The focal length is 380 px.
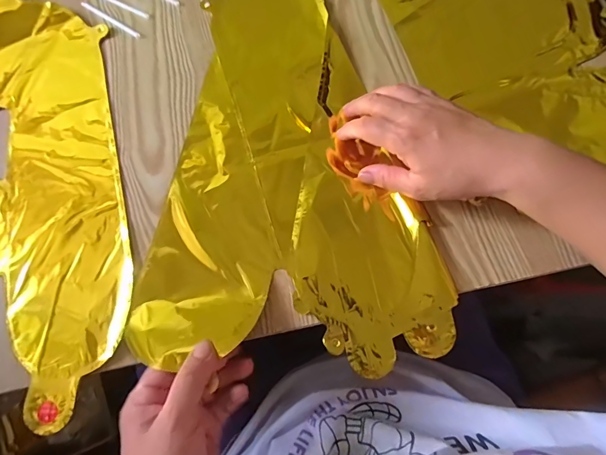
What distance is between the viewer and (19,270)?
0.33m

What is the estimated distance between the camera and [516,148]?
0.28m

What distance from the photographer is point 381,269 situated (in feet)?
1.09

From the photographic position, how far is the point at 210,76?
14.98 inches

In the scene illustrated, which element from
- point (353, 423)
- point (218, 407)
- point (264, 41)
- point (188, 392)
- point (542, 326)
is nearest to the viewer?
point (188, 392)

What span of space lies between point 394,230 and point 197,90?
23.8 centimetres

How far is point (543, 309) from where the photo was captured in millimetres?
1095

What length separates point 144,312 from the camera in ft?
1.01

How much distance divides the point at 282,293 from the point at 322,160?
4.96 inches

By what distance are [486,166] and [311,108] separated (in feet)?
0.55

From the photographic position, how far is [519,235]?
0.35 metres

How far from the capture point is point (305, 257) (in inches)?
13.20

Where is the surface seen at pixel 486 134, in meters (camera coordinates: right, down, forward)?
(0.138, -0.071, 0.291)

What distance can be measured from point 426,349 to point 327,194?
0.496 feet

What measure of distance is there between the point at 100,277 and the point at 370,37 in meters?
0.36

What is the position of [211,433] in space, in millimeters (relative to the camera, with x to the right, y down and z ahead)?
(-70, 156, 302)

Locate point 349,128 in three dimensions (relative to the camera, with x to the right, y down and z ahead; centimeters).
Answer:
(4.1, -8.9, 34.0)

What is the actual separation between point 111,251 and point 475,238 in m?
0.32

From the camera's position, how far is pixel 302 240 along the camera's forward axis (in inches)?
13.32

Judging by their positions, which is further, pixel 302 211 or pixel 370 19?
pixel 370 19

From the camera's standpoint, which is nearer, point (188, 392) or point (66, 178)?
point (188, 392)

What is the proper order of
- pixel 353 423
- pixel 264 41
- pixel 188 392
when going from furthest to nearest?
pixel 264 41 > pixel 353 423 > pixel 188 392

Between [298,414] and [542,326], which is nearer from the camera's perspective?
[298,414]
